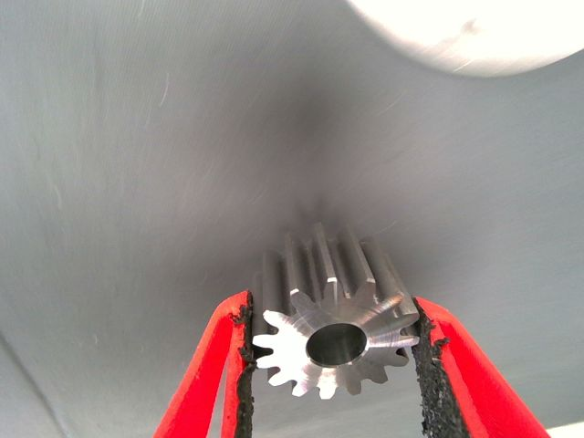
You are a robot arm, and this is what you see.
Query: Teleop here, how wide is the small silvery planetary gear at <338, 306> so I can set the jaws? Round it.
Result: 4 cm
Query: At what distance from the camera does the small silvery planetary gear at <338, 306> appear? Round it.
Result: 8 cm
